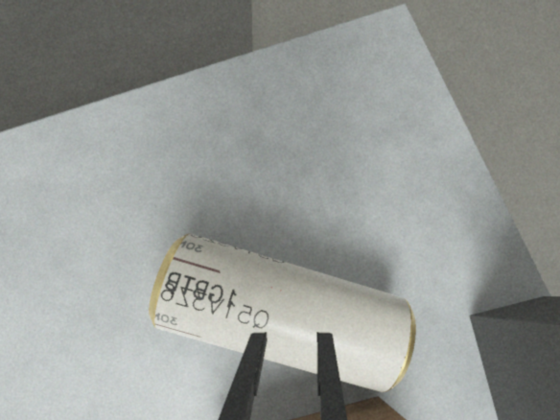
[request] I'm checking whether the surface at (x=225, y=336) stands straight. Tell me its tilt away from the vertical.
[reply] 44 degrees
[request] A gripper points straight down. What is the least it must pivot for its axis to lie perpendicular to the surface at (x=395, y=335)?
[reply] 11 degrees
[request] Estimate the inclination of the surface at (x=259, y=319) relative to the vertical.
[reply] 76 degrees
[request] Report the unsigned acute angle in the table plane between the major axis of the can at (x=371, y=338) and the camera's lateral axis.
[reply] 17 degrees
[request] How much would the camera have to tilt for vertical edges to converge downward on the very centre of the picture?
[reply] 13 degrees
